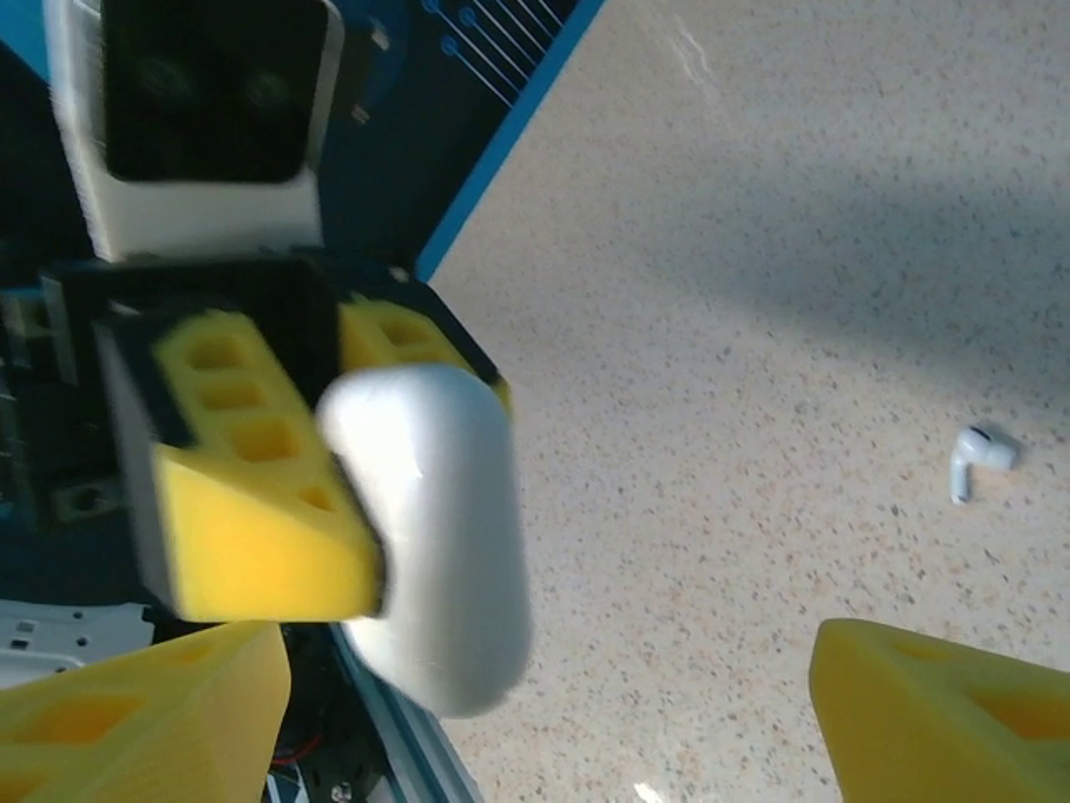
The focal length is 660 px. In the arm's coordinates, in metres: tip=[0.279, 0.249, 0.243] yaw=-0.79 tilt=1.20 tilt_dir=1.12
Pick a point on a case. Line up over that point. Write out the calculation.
Case: at (438, 536)
Going straight down, the gripper lands at: (959, 778)
Error right in the image ≈ -0.010 m
Error up in the image ≈ 0.016 m
Image right, in the arm's axes = (cos(yaw), sin(yaw)) = (cos(-0.79), sin(-0.79)) = (0.704, -0.710)
Image up, in the arm's axes = (-sin(yaw), cos(yaw)) = (0.710, 0.704)
Move = error right × image right + error up × image up = -0.010 × (0.704, -0.710) + 0.016 × (0.710, 0.704) = (0.004, 0.018) m
New position = tip + move = (0.279, 0.249) + (0.004, 0.018) = (0.283, 0.267) m
Distance to move = √(0.004² + 0.018²) = 0.018 m
Lined up already (within 0.02 m)? 0.018 < 0.02, so yes
